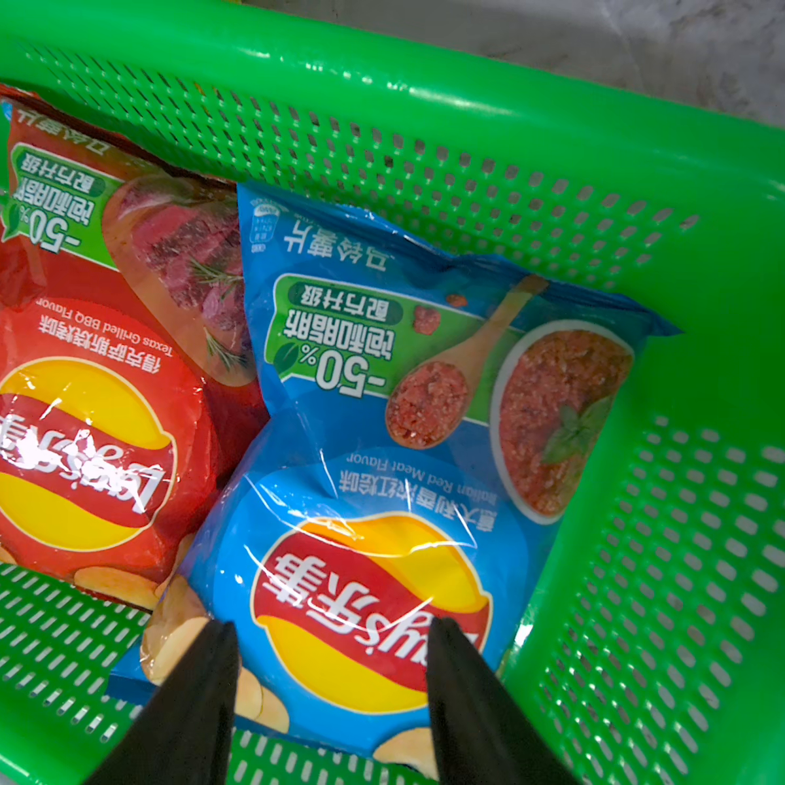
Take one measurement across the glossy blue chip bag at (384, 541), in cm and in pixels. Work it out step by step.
True span ≈ 17.8 cm
Edge pixels: (332, 745), (458, 257)
Span in the image = √((458 - 332)² + (745 - 257)²) = 504 px
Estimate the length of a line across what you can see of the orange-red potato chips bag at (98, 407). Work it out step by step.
True span ≈ 17.5 cm
Edge pixels: (64, 579), (149, 156)
Span in the image = √((149 - 64)² + (579 - 156)²) = 431 px
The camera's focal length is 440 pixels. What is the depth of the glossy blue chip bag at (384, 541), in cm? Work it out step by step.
Depth = focal length · true span / span in the image = 440 · 17.8 / 504 = 15.5 cm
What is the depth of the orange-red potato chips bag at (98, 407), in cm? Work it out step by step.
Depth = focal length · true span / span in the image = 440 · 17.5 / 431 = 17.9 cm
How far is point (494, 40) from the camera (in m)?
0.21
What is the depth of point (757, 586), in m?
0.13
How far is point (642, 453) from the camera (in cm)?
18.5
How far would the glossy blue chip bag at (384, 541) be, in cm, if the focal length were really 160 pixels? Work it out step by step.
Depth = focal length · true span / span in the image = 160 · 17.8 / 504 = 5.7 cm
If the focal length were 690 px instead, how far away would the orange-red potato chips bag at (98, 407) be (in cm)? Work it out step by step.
Depth = focal length · true span / span in the image = 690 · 17.5 / 431 = 28.0 cm
